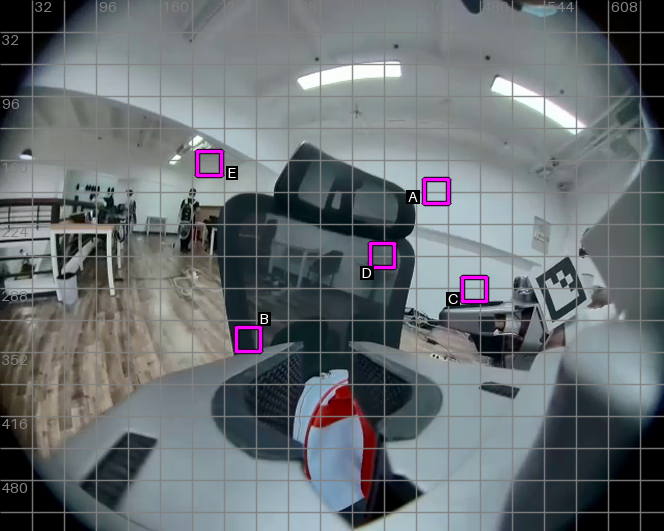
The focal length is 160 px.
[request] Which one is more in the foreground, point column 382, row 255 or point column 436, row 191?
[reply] Point column 382, row 255
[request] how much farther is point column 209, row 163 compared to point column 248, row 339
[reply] 392.7 centimeters
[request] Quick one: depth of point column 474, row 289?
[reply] 199.0 centimeters
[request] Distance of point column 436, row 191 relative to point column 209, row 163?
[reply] 690.3 centimeters
